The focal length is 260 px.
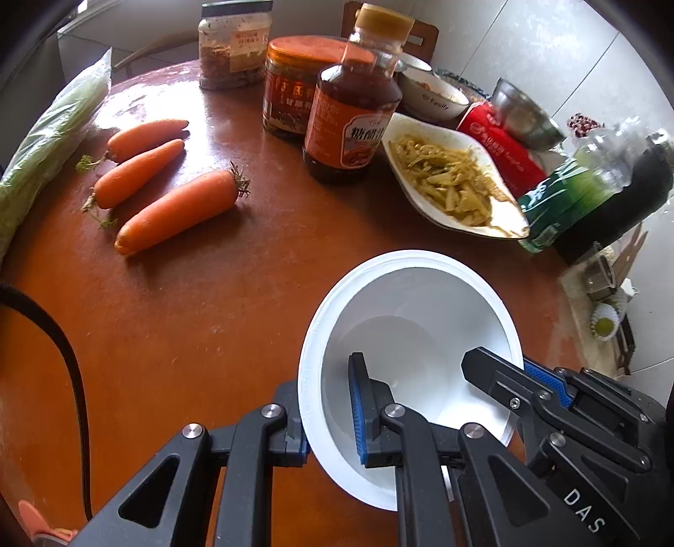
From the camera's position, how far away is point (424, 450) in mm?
60

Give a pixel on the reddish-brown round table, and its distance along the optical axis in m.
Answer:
(236, 303), 0.156 m

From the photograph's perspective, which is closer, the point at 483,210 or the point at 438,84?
the point at 483,210

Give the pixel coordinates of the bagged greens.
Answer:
[46,139]

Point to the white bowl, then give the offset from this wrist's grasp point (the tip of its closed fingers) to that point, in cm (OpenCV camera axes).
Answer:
[415,320], offset (4.4, -2.1, 0.2)

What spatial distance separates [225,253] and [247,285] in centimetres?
2.9

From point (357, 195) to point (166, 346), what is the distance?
7.44 inches

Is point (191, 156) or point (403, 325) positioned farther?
point (191, 156)

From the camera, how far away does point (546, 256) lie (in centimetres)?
26.4

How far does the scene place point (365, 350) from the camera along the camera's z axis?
129 millimetres

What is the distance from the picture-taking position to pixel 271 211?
187mm

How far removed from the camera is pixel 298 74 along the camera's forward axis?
156 mm

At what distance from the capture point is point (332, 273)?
179 millimetres

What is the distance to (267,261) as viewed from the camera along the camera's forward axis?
6.74 inches

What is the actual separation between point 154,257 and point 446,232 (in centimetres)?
24.7

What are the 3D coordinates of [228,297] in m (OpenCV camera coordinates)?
(-0.068, 0.002, 0.156)

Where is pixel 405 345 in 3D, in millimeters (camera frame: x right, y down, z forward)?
(38, 28, 134)

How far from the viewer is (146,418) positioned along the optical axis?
11.5 centimetres

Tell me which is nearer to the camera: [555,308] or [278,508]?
[278,508]

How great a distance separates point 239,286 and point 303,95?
0.171 m
